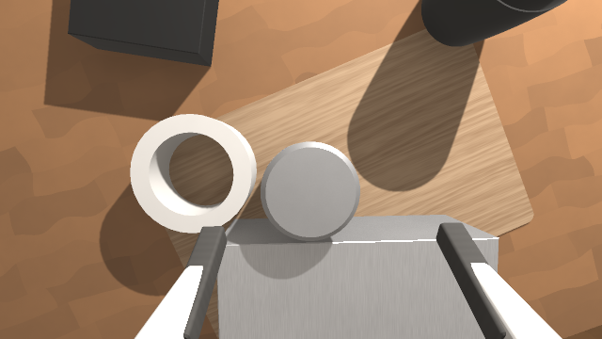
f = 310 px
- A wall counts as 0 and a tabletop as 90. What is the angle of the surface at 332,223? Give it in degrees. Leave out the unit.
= 89
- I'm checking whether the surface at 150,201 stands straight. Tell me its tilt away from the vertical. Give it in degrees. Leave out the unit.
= 90
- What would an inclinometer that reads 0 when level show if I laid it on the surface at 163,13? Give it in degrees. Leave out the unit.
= 0
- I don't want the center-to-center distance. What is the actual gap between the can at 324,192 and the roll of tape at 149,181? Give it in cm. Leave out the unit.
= 1.3
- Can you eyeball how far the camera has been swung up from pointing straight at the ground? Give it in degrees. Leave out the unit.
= 5
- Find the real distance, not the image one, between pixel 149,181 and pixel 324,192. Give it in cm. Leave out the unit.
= 16.4
